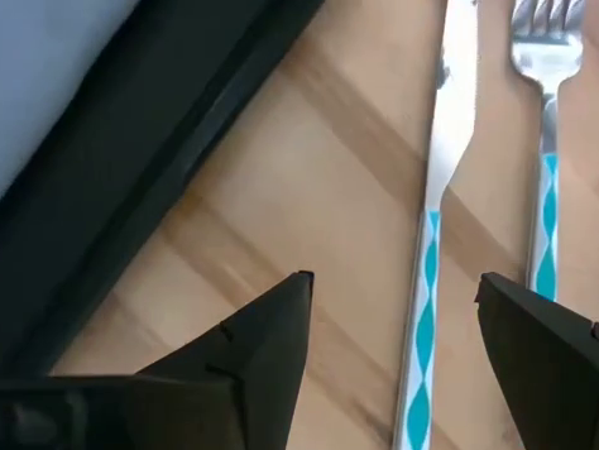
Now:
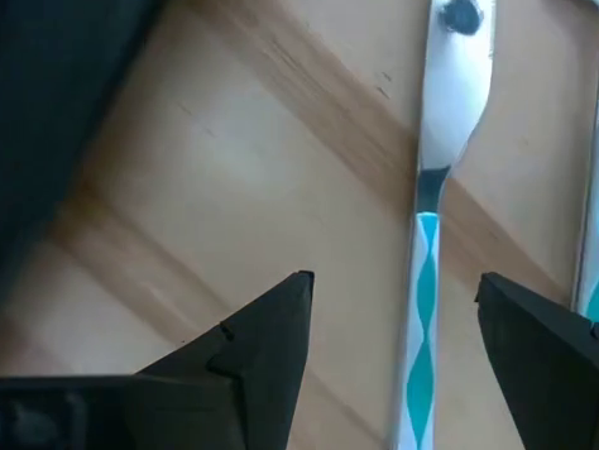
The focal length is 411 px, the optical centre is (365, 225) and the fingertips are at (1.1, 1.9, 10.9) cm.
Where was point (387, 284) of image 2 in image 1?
[402, 259]
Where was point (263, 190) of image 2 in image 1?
[317, 193]
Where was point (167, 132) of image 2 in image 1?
[254, 153]
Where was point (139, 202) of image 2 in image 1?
[227, 203]
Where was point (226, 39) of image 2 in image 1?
[302, 91]
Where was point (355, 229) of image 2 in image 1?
[381, 220]
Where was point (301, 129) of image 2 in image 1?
[346, 151]
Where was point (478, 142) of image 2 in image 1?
[465, 163]
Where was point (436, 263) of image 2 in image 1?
[437, 245]
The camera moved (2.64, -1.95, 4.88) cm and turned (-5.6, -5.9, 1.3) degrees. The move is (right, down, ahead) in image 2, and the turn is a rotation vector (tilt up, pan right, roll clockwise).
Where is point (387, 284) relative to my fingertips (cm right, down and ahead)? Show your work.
Match in image 1: (402, 259)
Lens distortion: small
With the camera's turn undone = (402, 259) rotated by (5.6, 5.9, -1.3) degrees = (445, 218)
Shift in y = 218 - 284 = -66 px
Pixels from centre = 218 - 225 = -7 px
Depth = (focal length * move down - pixels from centre * move ahead) / shift = (411 * (-1.95) - (-7) * 4.88) / (-66) = (-801.45 - (-34.16)) / (-66) = -767.29 / (-66) = 11.6 cm
Right of the camera = (x - centre x) * depth / focal length = (387 - 365) * 11.6 / 411 = 0.6 cm
Down from the camera = (y - centre y) * depth / focal length = (284 - 225) * 11.6 / 411 = 1.7 cm
From the fingertips = (right, down, depth) - fingertips = (0.6, 1.7, 11.6) - (1.1, 1.9, 10.9) = (-0.5, -0.2, 0.7) cm
Between the fingers? maybe
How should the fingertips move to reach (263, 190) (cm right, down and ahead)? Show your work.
Match in image 1: (317, 193)
Lens distortion: small
With the camera's turn undone = (317, 193) rotated by (5.6, 5.9, -1.3) degrees = (358, 153)
Shift in x = 358 - 263 = 95 px
Pixels from centre = 358 - 365 = -7 px
Depth = (focal length * move right - pixels from centre * move ahead) / shift = (411 * 2.64 - (-7) * 4.88) / 95 = (1085.04 - (-34.16)) / 95 = 1119.2 / 95 = 11.8 cm
Right of the camera = (x - centre x) * depth / focal length = (263 - 365) * 11.8 / 411 = -2.9 cm
Down from the camera = (y - centre y) * depth / focal length = (190 - 225) * 11.8 / 411 = -1.0 cm
From the fingertips = (right, down, depth) - fingertips = (-2.9, -1.0, 11.8) - (1.1, 1.9, 10.9) = (-4.0, -2.9, 0.9) cm
Between the fingers? no
